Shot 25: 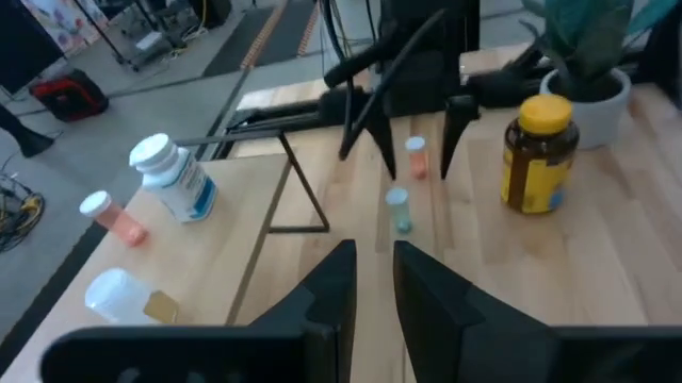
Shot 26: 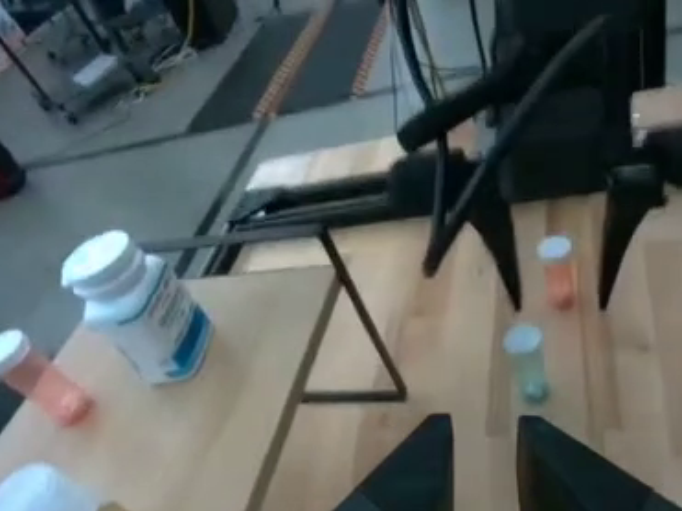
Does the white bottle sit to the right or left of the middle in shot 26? Left
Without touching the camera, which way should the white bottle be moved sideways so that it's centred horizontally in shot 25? Right
